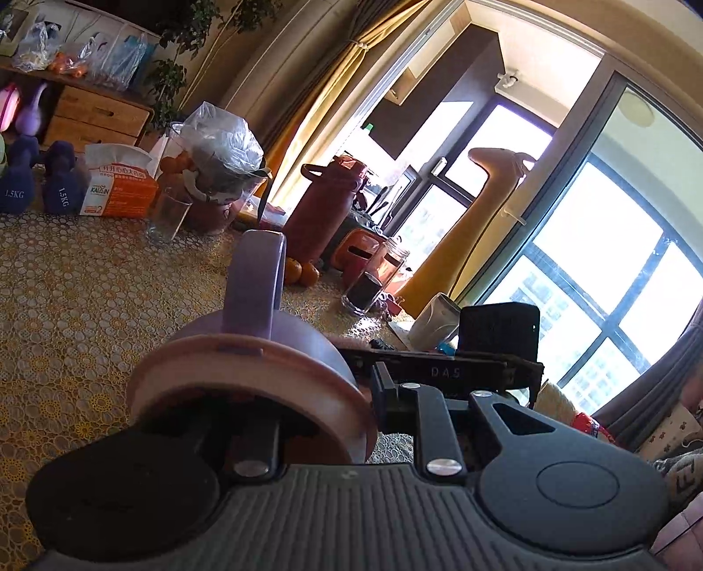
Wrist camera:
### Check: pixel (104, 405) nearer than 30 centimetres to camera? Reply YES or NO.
YES

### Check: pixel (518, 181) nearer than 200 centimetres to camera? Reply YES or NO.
YES

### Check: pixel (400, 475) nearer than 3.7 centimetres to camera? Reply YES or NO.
NO

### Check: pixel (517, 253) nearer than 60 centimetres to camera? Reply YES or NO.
NO

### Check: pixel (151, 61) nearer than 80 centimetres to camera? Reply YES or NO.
NO

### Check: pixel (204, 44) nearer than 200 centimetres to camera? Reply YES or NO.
YES

